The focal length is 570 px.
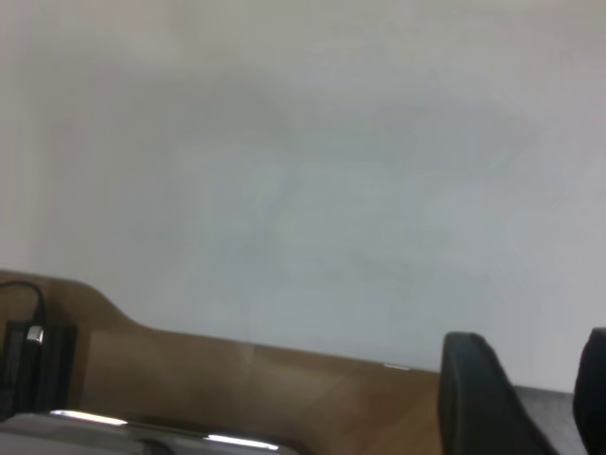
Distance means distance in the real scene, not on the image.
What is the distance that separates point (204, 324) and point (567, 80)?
0.315 meters

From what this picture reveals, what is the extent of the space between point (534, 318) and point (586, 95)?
168mm

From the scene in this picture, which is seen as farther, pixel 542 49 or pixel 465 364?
pixel 542 49

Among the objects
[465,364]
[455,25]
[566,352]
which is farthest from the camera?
[455,25]

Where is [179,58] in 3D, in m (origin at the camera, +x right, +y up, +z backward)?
(-0.090, 0.132, -0.440)

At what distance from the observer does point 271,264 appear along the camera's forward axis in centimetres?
40.3

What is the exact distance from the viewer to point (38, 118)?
1.421ft

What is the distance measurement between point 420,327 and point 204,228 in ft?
0.543

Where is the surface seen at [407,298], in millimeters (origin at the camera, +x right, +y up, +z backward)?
(75, -45, -395)

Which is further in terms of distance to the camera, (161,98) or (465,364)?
(161,98)

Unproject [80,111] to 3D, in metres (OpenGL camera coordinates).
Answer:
(-0.162, 0.090, -0.433)

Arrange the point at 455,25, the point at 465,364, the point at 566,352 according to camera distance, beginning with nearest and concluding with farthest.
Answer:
the point at 465,364, the point at 566,352, the point at 455,25

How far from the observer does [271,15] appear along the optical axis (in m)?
0.445

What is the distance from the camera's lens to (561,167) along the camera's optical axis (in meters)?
0.411

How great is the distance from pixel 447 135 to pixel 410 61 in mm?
64

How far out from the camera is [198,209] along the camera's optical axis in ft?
1.358

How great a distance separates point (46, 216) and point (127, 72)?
0.123m

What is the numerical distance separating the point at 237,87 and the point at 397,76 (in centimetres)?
12.0

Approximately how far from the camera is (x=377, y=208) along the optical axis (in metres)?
0.410

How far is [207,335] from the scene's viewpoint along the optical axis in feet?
1.296

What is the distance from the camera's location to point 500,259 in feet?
1.308

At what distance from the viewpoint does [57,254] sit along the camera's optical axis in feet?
1.346
